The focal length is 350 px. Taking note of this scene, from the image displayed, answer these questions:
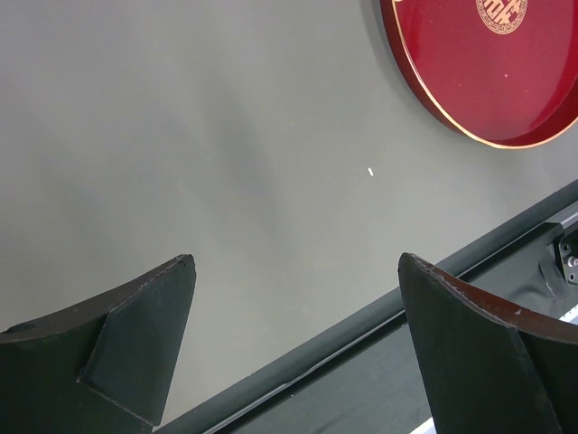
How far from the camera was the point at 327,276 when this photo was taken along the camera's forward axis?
1.053ft

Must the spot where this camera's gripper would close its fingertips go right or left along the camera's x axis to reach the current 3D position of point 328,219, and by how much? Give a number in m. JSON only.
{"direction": "right", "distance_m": 0.030}

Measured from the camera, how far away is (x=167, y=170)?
26.2cm

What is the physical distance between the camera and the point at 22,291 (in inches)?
9.38

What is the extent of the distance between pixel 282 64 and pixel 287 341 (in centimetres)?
23.6

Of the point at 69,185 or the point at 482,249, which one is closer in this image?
the point at 69,185

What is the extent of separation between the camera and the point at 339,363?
339 mm

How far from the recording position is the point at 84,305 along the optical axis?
91 mm

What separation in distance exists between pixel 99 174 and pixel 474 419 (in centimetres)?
25.5

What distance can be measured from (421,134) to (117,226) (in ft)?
0.911

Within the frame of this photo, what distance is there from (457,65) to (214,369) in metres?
0.358

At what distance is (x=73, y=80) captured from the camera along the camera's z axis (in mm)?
234

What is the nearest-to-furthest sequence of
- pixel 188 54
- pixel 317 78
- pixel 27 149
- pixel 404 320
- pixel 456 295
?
1. pixel 456 295
2. pixel 27 149
3. pixel 188 54
4. pixel 317 78
5. pixel 404 320

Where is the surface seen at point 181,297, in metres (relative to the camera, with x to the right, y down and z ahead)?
(-0.042, 0.030, 0.133)

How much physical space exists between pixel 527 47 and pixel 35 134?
45.8cm

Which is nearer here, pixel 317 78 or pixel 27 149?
pixel 27 149

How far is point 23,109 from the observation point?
0.226m

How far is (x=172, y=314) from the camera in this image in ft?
0.401

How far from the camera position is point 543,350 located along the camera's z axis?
0.201ft

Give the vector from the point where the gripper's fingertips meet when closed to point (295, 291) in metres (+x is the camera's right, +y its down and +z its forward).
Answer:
(0.001, 0.046, 0.162)

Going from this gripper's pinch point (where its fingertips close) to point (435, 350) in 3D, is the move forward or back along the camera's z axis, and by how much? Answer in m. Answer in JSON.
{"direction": "back", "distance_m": 0.040}

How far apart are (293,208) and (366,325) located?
0.145 metres

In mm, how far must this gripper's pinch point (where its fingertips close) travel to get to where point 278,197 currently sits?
151

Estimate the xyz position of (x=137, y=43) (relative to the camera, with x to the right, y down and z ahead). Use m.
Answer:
(-0.109, -0.122, 0.245)

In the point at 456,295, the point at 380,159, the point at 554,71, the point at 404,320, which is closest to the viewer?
the point at 456,295

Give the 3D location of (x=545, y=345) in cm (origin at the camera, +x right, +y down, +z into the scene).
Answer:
(4.4, 2.2, 6.1)

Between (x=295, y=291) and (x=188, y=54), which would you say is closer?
(x=188, y=54)
